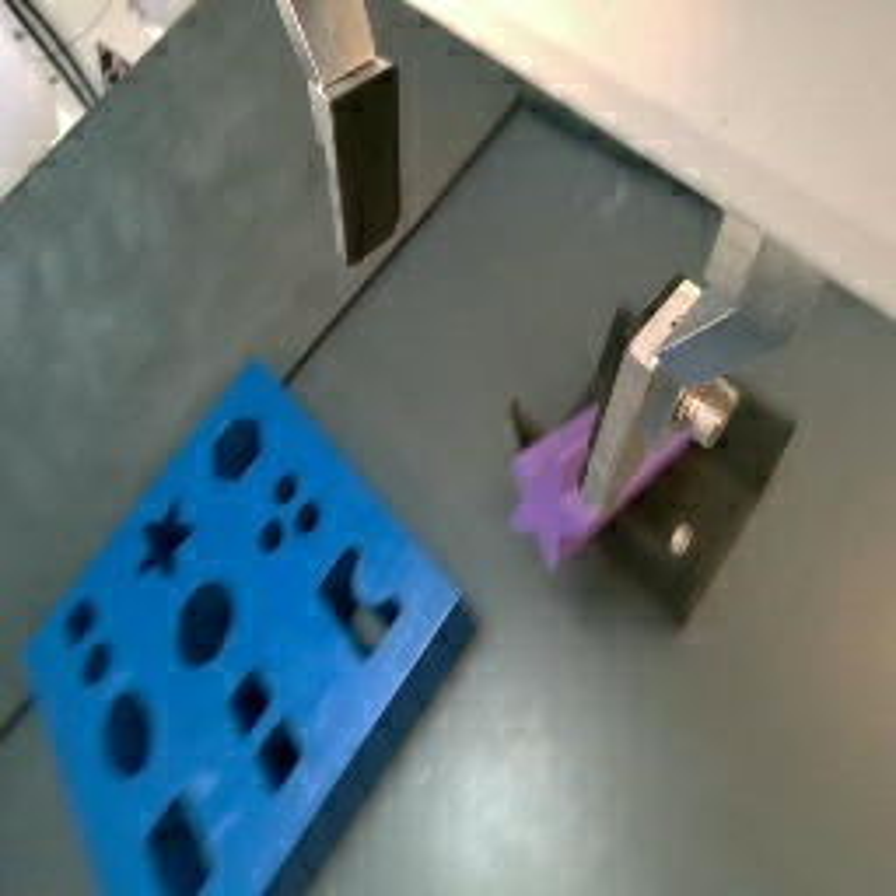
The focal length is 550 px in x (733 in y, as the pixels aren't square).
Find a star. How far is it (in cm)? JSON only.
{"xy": [166, 537], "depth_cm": 40.1}
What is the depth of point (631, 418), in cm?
11.0
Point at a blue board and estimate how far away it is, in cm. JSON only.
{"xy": [225, 687], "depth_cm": 33.1}
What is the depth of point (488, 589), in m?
0.361
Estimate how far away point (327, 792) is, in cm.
29.2
